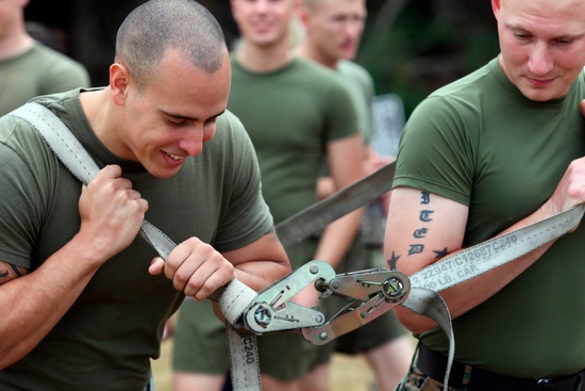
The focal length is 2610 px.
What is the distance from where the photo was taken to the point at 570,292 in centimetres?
704

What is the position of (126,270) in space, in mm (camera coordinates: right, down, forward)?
(-413, 185, 6501)

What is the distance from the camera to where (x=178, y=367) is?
11.7 metres

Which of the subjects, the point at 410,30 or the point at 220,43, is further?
the point at 410,30

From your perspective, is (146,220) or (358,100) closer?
(146,220)

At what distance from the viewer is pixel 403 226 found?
6858mm

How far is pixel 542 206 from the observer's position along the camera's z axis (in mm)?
6807

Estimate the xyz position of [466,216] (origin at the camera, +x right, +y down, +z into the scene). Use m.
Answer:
(0.46, 0.06, 6.84)

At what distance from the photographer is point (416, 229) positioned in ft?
22.4

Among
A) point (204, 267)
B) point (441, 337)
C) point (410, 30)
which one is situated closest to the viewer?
point (204, 267)

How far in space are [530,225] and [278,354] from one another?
5.10 metres

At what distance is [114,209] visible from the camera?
6.09m

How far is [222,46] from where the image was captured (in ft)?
20.4

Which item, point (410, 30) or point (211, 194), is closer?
point (211, 194)

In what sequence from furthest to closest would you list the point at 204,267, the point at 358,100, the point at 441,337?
the point at 358,100
the point at 441,337
the point at 204,267

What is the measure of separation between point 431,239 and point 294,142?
4912 mm

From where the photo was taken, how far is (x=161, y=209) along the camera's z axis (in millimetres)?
6545

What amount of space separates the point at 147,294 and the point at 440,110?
0.92 meters

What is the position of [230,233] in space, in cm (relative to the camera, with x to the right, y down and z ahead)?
(-17, 10, 713)

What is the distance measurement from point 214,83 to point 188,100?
0.28 ft

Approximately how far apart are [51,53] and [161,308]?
573 centimetres

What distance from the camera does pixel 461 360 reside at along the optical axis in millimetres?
7129

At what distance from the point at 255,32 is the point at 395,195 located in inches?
198
